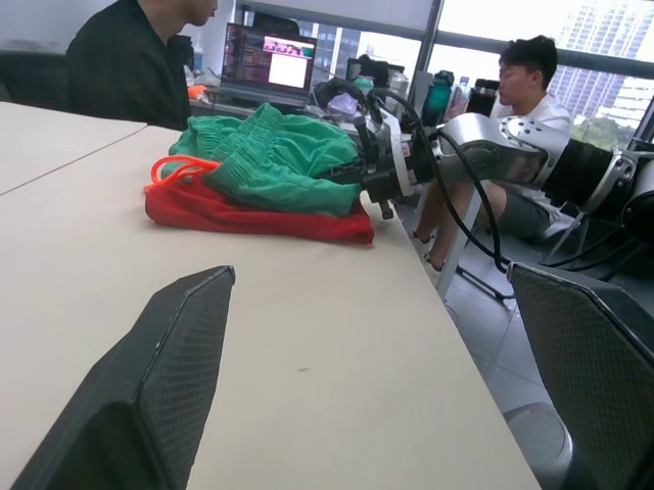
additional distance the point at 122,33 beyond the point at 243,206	50.8 cm.
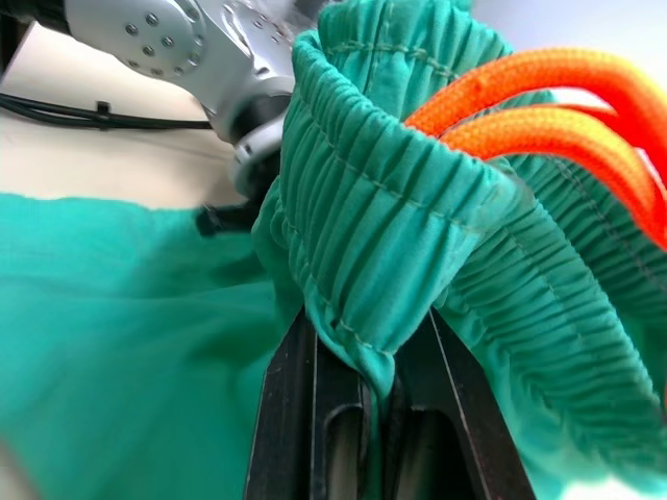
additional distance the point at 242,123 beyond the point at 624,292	13.9 cm.
